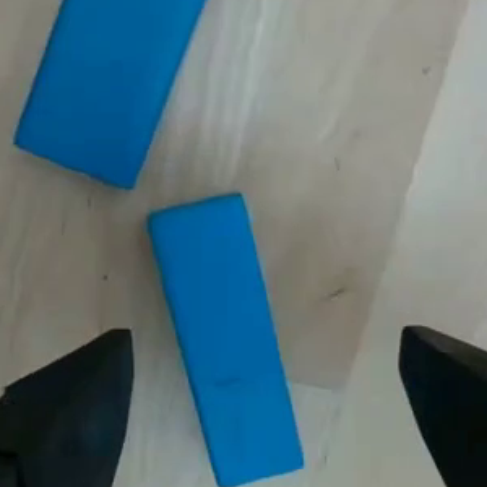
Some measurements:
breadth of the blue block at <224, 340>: 2.4 centimeters
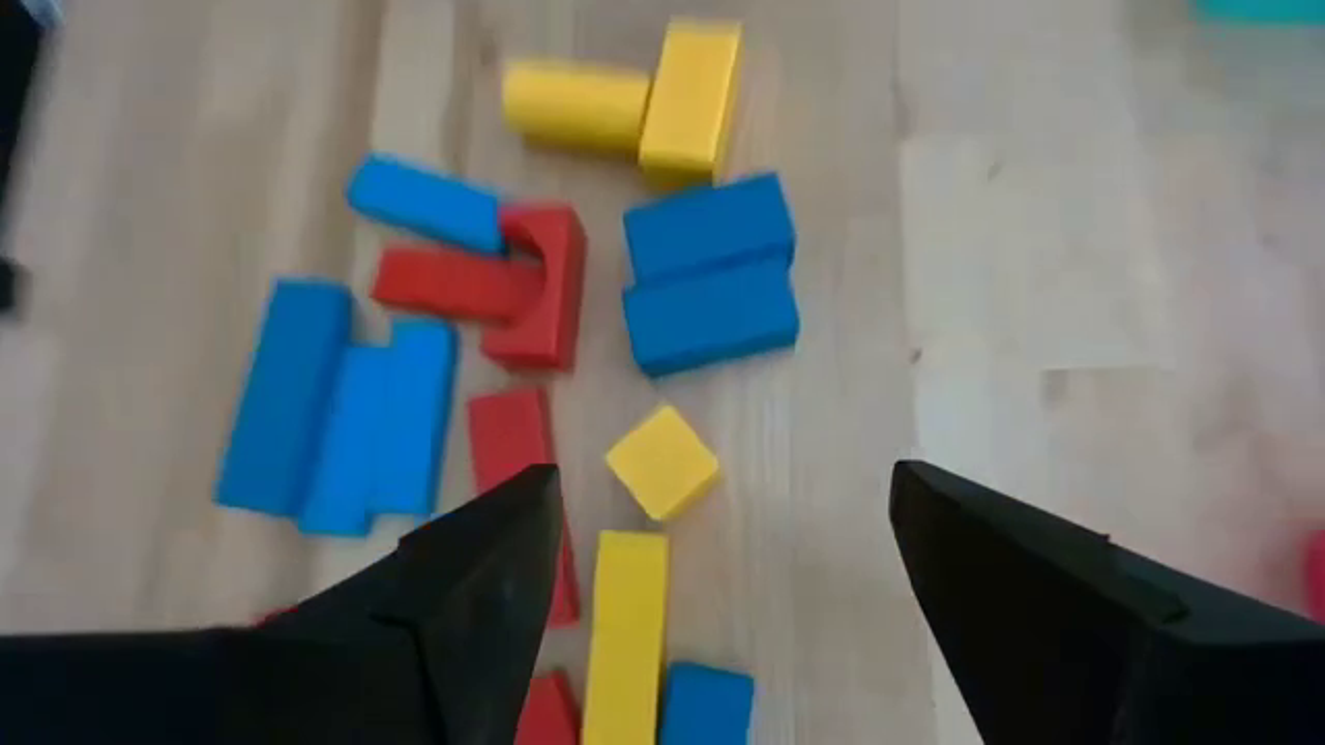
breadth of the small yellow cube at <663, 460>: 3.0 centimeters
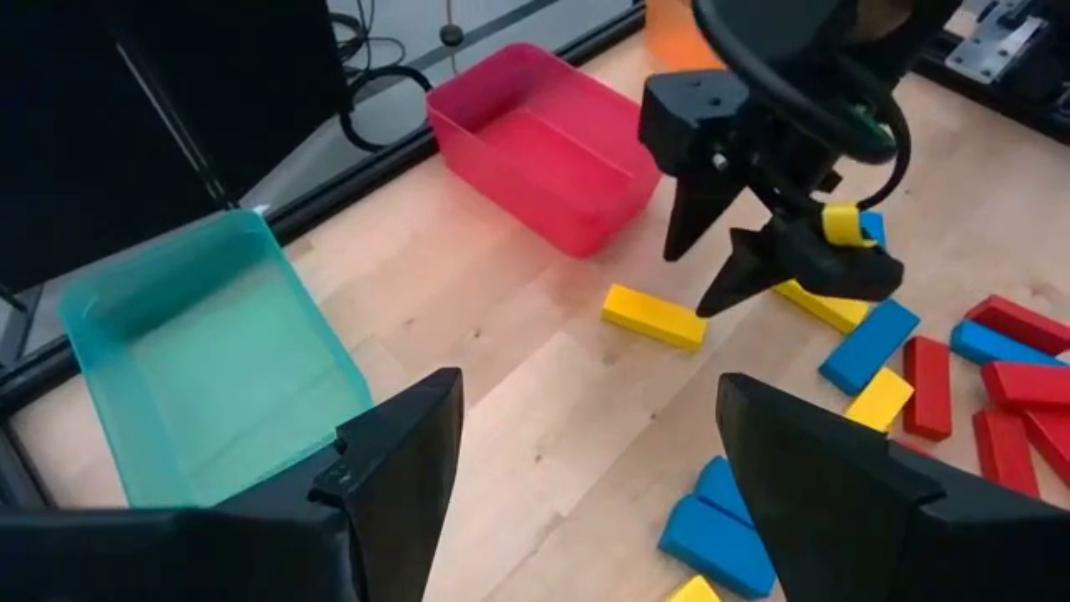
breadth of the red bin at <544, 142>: 19.4 centimeters
